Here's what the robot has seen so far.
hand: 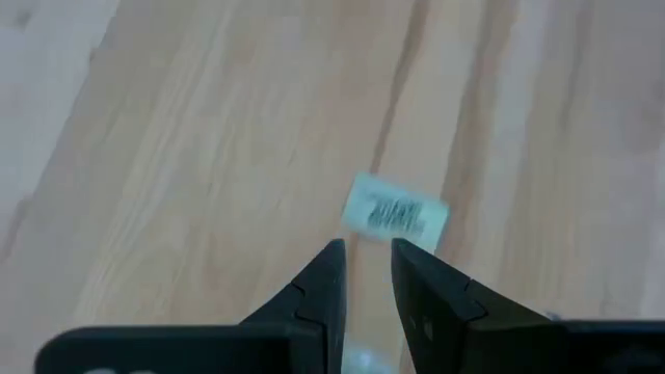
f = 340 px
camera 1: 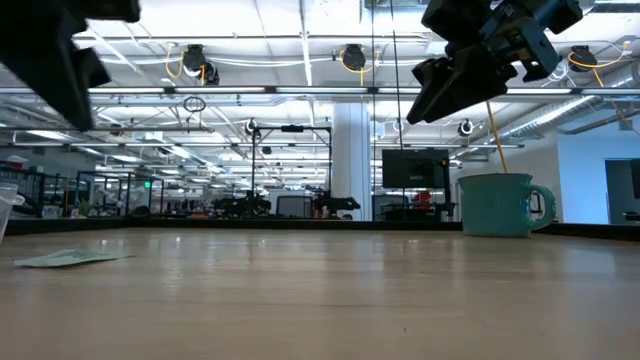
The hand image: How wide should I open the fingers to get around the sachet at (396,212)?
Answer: About 1.3 in.
